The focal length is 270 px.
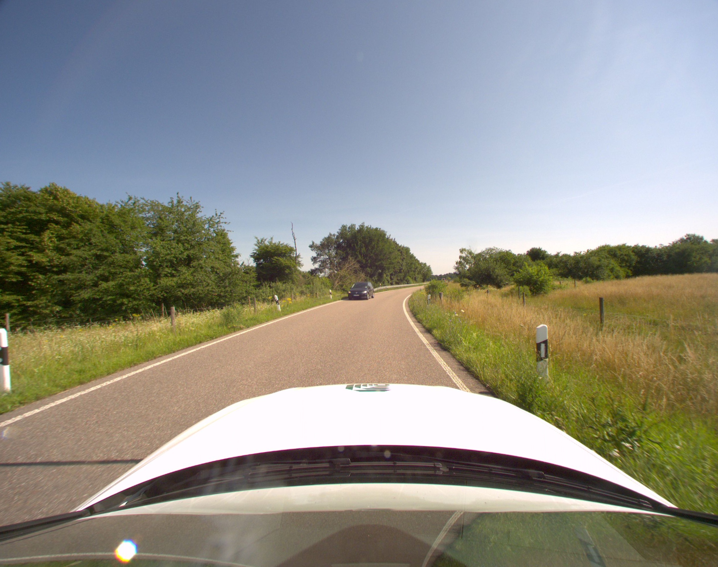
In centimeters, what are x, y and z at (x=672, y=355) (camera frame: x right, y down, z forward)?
(670, 157, 584)

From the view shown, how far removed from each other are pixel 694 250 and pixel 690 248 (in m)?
0.81

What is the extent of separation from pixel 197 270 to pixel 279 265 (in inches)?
347

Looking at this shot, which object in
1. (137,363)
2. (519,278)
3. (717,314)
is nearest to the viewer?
(137,363)

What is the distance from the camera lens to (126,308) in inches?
734

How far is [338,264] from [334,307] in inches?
1318

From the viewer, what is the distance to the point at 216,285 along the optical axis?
2223 centimetres

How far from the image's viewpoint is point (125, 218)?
19.7 m

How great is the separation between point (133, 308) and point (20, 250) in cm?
702

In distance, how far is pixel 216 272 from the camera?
26518 mm

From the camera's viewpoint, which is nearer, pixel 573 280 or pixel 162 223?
pixel 162 223

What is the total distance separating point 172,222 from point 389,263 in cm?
3512

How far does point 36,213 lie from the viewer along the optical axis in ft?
56.7

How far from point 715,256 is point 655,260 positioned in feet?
29.5

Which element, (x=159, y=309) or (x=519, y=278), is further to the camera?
(x=519, y=278)

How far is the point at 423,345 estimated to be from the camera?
656cm

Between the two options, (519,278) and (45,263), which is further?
(519,278)

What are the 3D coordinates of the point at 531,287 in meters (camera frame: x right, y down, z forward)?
(17.30, 0.53, 27.73)

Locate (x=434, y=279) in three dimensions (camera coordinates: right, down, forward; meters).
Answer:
(5.53, -0.20, 21.12)

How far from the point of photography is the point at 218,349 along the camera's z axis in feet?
20.6

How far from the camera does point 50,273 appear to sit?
16865mm

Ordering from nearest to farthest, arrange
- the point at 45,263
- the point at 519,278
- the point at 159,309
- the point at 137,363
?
the point at 137,363 < the point at 45,263 < the point at 159,309 < the point at 519,278

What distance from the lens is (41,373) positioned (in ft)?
14.9
